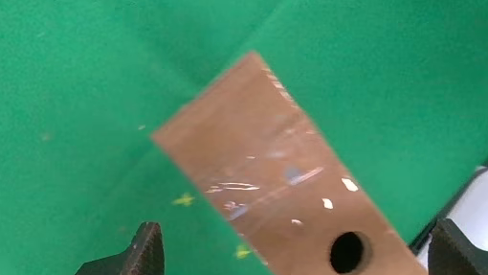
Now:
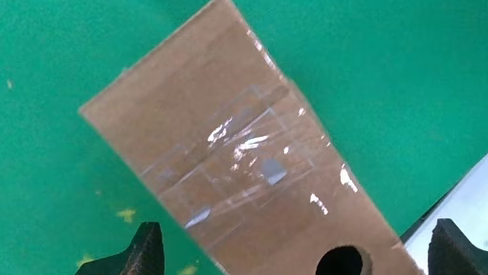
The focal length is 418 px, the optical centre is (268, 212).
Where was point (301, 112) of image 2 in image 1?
[311, 132]
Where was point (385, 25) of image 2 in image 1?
[367, 76]
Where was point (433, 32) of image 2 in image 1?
[409, 79]
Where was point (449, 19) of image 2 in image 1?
[421, 68]
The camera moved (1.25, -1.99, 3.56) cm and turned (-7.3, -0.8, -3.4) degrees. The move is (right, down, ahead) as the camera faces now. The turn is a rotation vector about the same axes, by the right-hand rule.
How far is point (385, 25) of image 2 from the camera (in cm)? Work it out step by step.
Match in image 1: (367, 76)
Lens distortion: small
Corrected for the turn = (367, 76) rotated by (7.3, 0.8, 3.4) degrees = (388, 20)
Shift in y = 20 - 25 = -5 px, too small to triangulate
Depth by eye: about 33.3 cm
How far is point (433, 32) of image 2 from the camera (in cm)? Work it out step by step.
Match in image 1: (409, 79)
Lens distortion: small
Corrected for the turn = (409, 79) rotated by (7.3, 0.8, 3.4) degrees = (432, 26)
Shift in y = 26 - 32 = -6 px, too small to triangulate
Depth by eye: about 34.0 cm
